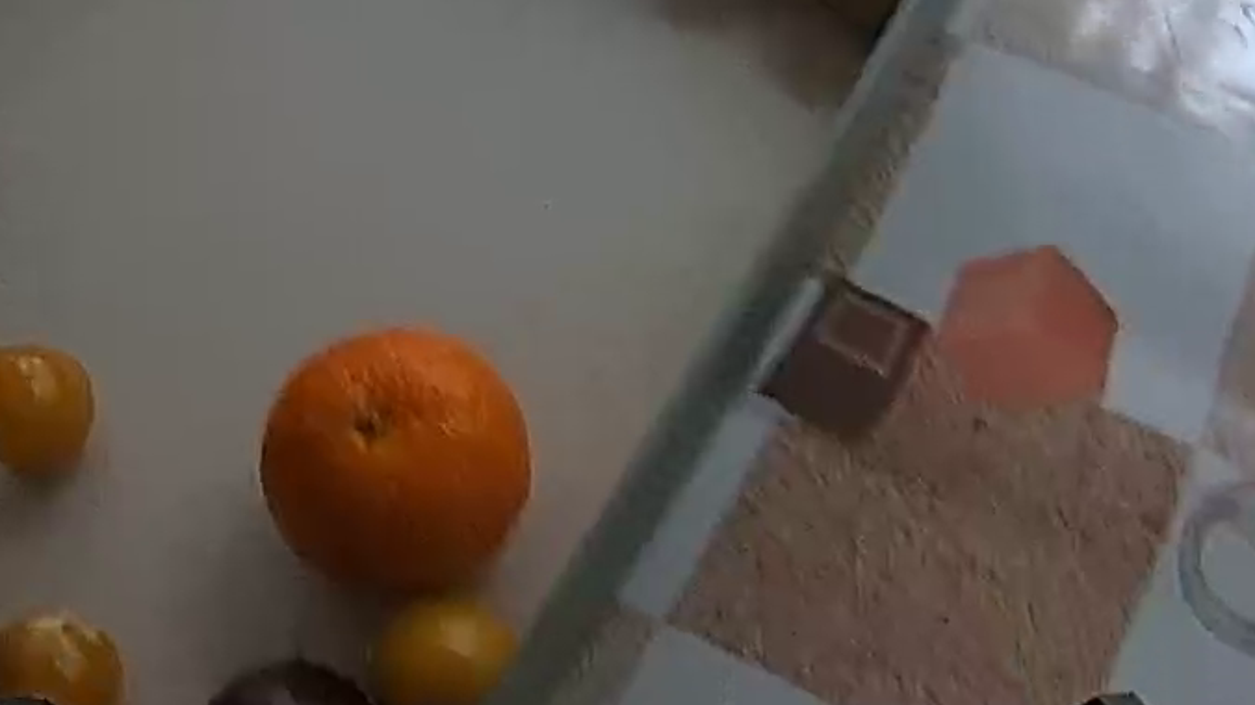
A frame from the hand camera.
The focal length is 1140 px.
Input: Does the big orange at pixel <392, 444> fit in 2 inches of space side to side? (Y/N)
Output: Y
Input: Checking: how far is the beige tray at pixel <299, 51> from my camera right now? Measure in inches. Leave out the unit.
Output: 9.1
